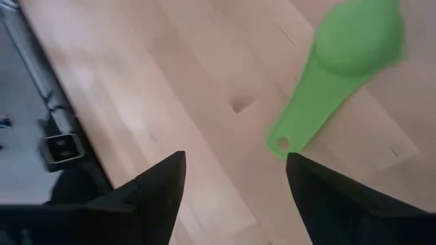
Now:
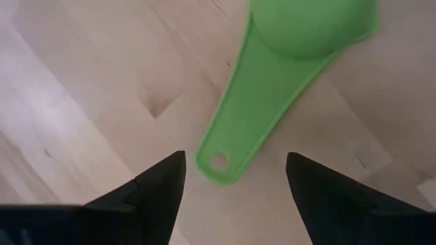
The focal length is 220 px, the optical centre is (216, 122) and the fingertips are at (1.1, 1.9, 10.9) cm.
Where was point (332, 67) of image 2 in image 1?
[371, 82]
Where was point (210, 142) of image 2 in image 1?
[278, 130]
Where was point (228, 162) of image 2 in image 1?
[289, 145]
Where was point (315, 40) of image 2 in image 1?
[357, 63]
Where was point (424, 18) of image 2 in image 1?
out of view
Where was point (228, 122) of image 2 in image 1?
[292, 117]
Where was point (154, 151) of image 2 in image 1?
[233, 138]
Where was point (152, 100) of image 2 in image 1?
[237, 101]
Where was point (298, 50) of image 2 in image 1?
[345, 70]
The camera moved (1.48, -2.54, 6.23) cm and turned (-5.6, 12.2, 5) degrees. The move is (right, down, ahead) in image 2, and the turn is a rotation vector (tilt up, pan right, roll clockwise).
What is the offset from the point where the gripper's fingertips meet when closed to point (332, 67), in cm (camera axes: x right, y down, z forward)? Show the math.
Same point in image 1: (371, 82)
Lens distortion: small
Without the rotation = (371, 82) rotated by (5.6, -12.2, -5) degrees = (308, 55)
Shift in x = 308 - 332 = -24 px
Pixels from centre = 308 - 216 = 92 px
Depth = (focal length * move right - pixels from centre * move ahead) / shift = (220 * 1.48 - 92 * 6.23) / (-24) = (325.6 - 573.16) / (-24) = -247.56 / (-24) = 10.3 cm
Right of the camera = (x - centre x) * depth / focal length = (332 - 216) * 10.3 / 220 = 5.4 cm
Down from the camera = (y - centre y) * depth / focal length = (67 - 122) * 10.3 / 220 = -2.6 cm
Offset = (right, down, depth) - fingertips = (5.4, -2.6, 10.3) - (1.1, 1.9, 10.9) = (4.3, -4.5, -0.6) cm
Is that point where the fingertips would close? no
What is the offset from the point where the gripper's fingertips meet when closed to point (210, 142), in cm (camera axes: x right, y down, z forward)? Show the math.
Same point in image 1: (278, 130)
Lens distortion: small
Without the rotation = (278, 130) rotated by (5.6, -12.2, -5) degrees = (229, 105)
Shift in y = 105 - 142 = -37 px
Pixels from centre = 105 - 122 = -17 px
Depth = (focal length * move down - pixels from centre * move ahead) / shift = (220 * (-2.54) - (-17) * 6.23) / (-37) = (-558.8 - (-105.91)) / (-37) = -452.89 / (-37) = 12.2 cm
Right of the camera = (x - centre x) * depth / focal length = (210 - 216) * 12.2 / 220 = -0.3 cm
Down from the camera = (y - centre y) * depth / focal length = (142 - 122) * 12.2 / 220 = 1.1 cm
Offset = (right, down, depth) - fingertips = (-0.3, 1.1, 12.2) - (1.1, 1.9, 10.9) = (-1.4, -0.8, 1.3) cm
Is that point where the fingertips would close? maybe
